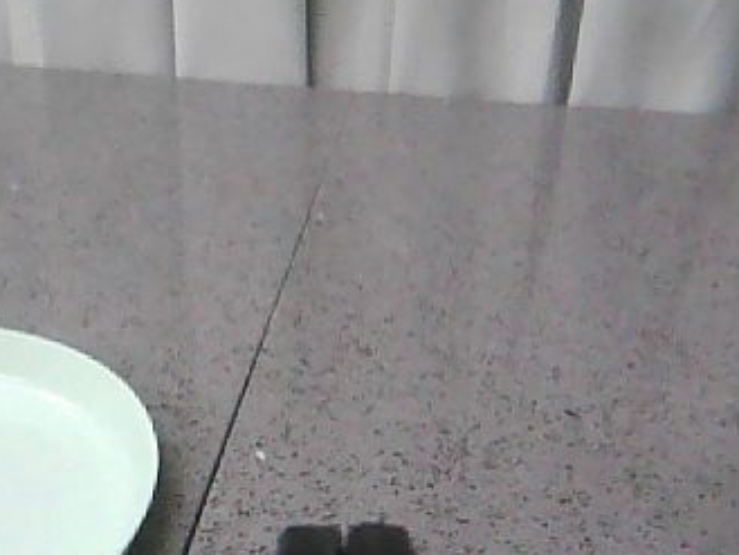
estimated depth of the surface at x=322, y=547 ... 4.3 inches
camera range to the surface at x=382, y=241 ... 21.4 inches
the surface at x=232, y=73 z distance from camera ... 29.5 inches
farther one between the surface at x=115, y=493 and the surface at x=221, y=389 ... the surface at x=221, y=389
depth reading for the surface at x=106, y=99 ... 27.7 inches
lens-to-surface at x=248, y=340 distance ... 17.9 inches
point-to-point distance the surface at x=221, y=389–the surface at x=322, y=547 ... 12.6 inches
